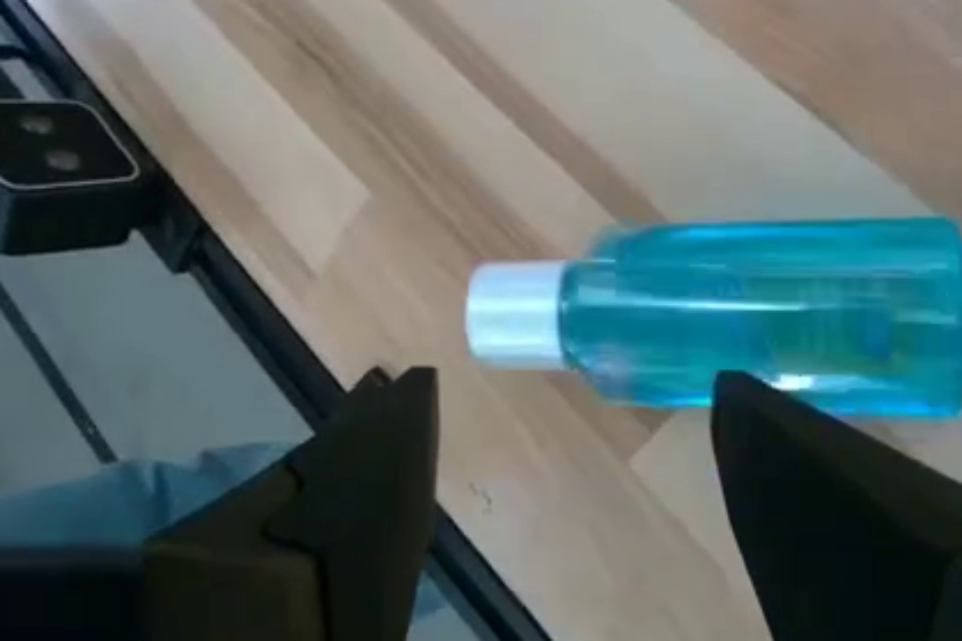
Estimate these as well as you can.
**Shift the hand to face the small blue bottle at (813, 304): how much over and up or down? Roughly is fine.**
4 centimeters right, 0 centimeters up

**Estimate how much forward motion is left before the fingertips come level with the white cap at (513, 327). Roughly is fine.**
5 centimeters

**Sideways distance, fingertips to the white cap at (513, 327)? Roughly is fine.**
1 centimeter left

